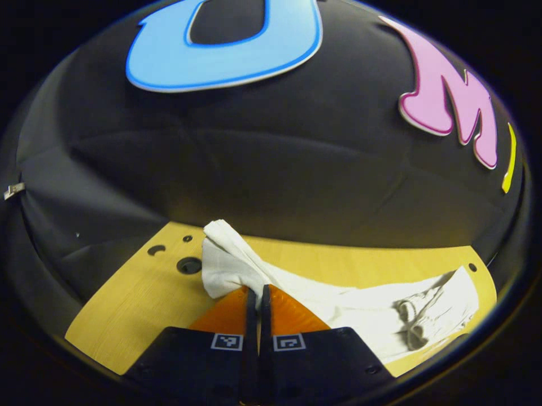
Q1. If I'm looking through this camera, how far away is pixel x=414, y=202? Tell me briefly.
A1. Looks like 27.1cm.

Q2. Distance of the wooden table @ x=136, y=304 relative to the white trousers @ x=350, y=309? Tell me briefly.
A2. Approximately 36.1cm.

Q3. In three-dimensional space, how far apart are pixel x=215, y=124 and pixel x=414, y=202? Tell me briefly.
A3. Best guess: 37.9cm.

